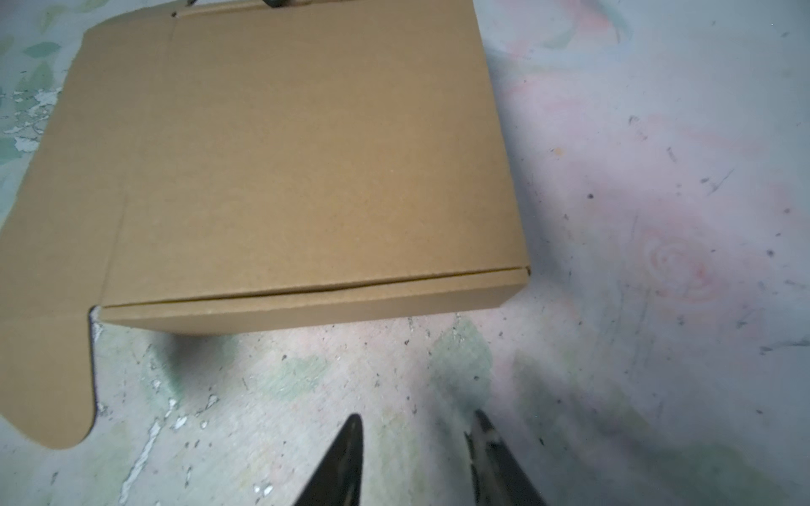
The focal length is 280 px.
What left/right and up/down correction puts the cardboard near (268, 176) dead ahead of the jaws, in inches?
2.3 inches to the left, 2.6 inches up.
